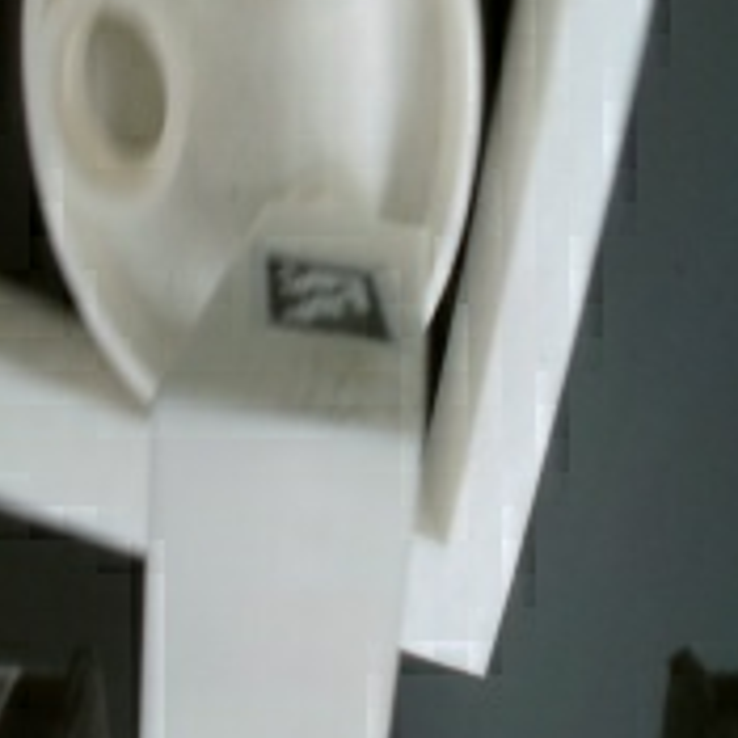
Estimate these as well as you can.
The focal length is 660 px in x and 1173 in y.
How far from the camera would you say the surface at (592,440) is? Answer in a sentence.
The surface at (592,440) sits 20.6 centimetres from the camera.

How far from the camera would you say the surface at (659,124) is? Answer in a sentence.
The surface at (659,124) sits 19.0 centimetres from the camera.

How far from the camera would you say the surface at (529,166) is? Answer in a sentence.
The surface at (529,166) sits 15.5 centimetres from the camera.

